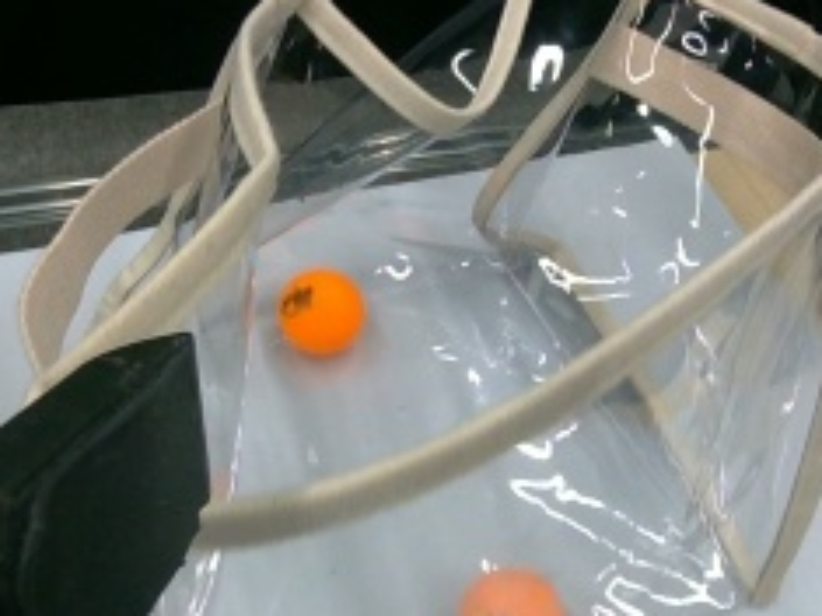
1. Am I right that the orange ball at x=323, y=306 is wider than 4 inches?
No.
2. Order the orange ball at x=323, y=306 and the bag at x=578, y=187 by distance to the camera: which is closest?
The orange ball.
